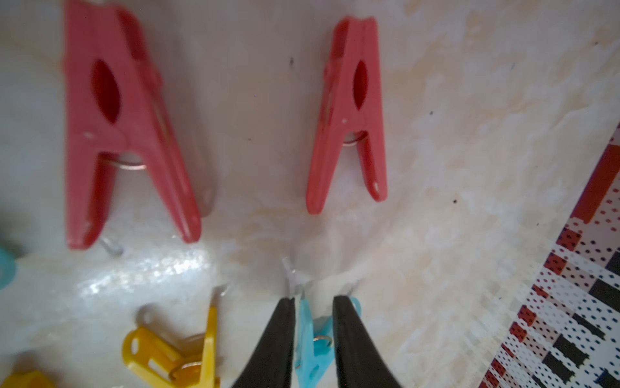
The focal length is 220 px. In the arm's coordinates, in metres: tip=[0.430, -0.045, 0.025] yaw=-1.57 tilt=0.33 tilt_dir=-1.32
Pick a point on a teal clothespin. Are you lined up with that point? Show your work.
Teal clothespin: pixel (304, 322)
Spot straight below the gripper: (306, 300)
Error right in the image ≈ -0.002 m
Error up in the image ≈ -0.008 m
Image right, in the arm's axes = (cos(yaw), sin(yaw)) = (cos(-1.57), sin(-1.57)) = (0.001, -1.000)
Image up, in the arm's axes = (-sin(yaw), cos(yaw)) = (1.000, 0.001)
Move = error right * image right + error up * image up = -0.002 * (0.001, -1.000) + (-0.008) * (1.000, 0.001) = (-0.008, 0.002) m
Goal = tip + move = (0.430, -0.045) + (-0.008, 0.002) = (0.422, -0.043) m
Distance to move = sqrt((-0.008)^2 + 0.002^2) = 0.008 m
Lined up (within 0.02 m)? 0.008 < 0.02, so yes
